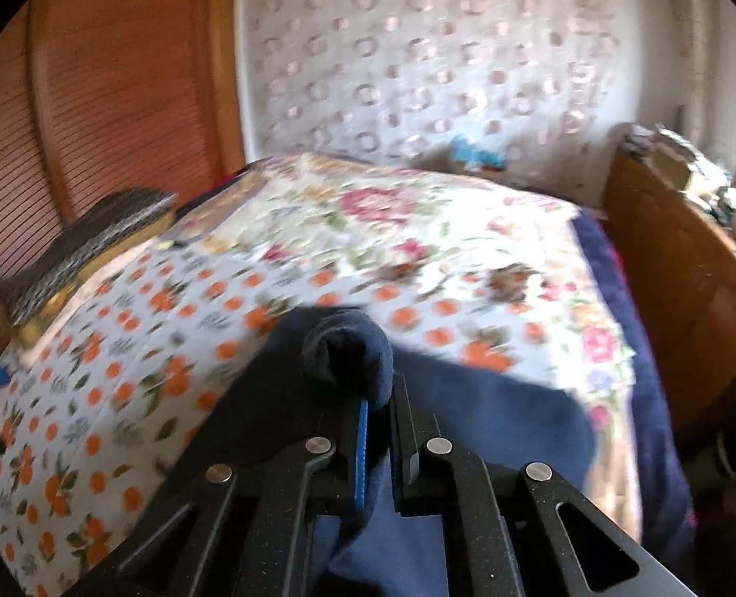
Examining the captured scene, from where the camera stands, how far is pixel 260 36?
5.025ft

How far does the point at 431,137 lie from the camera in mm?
1786

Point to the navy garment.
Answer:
[351, 341]

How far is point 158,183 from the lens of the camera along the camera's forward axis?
876mm

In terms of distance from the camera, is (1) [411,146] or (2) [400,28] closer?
(2) [400,28]

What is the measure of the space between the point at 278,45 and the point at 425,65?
37.53 inches

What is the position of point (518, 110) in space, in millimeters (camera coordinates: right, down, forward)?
(855, -1092, 1505)

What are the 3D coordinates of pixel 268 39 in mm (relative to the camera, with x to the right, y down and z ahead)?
(-662, -1684, 1546)

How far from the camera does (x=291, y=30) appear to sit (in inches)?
58.48

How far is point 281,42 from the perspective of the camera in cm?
155.2

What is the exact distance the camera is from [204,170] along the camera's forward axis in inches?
42.56

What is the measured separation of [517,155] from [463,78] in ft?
1.852

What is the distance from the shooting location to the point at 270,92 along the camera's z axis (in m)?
1.817

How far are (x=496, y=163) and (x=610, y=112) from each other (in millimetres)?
850

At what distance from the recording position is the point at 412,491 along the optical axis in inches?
2.38

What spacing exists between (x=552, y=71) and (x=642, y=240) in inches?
41.20

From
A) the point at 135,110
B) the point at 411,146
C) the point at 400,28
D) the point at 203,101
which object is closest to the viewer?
the point at 135,110

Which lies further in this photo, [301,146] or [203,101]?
[301,146]
